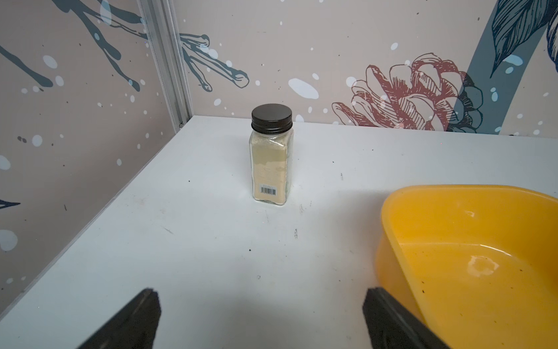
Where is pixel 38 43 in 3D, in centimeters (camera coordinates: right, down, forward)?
(-28.1, -14.3, 23.6)

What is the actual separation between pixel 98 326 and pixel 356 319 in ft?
0.68

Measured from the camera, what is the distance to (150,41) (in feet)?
1.27

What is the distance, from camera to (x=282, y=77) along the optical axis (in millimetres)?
429

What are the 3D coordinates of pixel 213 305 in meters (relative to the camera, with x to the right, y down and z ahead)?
(-0.056, 0.104, 0.188)

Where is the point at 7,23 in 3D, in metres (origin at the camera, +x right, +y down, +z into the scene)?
(-0.285, -0.148, 0.209)

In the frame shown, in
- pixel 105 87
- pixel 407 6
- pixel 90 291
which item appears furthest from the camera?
pixel 407 6

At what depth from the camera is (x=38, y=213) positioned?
248 mm

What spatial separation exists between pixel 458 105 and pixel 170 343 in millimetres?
536

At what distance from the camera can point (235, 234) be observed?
0.24m

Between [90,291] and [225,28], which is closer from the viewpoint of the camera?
[90,291]

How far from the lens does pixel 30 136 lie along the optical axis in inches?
9.25

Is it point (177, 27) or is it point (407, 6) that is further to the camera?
point (177, 27)

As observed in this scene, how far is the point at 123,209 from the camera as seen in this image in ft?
0.87

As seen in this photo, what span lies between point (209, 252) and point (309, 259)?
0.330 ft

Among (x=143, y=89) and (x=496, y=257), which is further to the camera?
(x=143, y=89)

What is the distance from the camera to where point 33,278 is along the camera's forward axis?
0.24m

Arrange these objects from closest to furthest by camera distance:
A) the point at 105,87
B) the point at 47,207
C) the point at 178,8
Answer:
the point at 47,207
the point at 105,87
the point at 178,8

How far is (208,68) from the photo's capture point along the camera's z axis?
43.3 cm

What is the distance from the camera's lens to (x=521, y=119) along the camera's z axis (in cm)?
43.1

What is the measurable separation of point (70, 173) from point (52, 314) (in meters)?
0.18

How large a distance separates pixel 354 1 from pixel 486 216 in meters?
0.33

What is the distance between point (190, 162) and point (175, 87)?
0.653 feet
